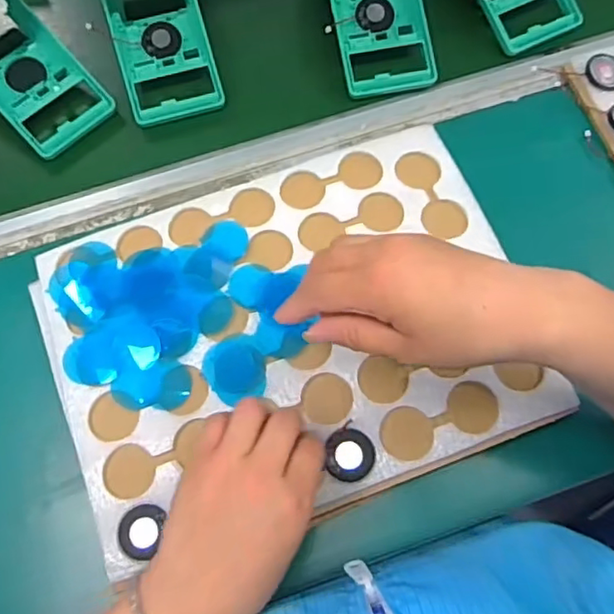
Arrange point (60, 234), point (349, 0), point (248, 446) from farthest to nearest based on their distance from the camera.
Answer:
point (349, 0), point (60, 234), point (248, 446)

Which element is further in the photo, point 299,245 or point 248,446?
point 299,245

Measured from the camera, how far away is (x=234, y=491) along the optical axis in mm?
303

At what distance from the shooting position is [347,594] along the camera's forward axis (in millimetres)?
288

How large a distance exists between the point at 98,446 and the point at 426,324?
239mm

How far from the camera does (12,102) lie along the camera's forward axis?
20.22 inches

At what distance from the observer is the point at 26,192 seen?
523 millimetres

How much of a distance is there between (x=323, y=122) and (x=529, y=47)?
0.205 meters

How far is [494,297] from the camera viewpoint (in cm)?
27.3

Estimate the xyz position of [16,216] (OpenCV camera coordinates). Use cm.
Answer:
(-25.1, -7.8, 51.0)

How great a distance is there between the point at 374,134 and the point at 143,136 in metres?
0.205

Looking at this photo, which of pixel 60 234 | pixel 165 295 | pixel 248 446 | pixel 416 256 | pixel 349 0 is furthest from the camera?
pixel 349 0

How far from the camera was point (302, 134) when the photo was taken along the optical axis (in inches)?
20.26

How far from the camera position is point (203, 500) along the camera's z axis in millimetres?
303

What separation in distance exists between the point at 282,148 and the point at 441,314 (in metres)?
0.285

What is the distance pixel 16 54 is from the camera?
54.2cm

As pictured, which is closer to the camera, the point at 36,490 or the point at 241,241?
the point at 241,241

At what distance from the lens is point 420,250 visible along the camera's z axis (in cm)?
28.4

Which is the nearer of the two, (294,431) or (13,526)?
(294,431)

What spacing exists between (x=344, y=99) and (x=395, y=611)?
41.6cm

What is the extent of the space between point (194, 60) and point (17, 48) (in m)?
0.176

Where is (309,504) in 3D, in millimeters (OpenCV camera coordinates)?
(2, 102, 307)

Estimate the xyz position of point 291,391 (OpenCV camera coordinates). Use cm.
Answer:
(-1.0, 5.7, 39.7)
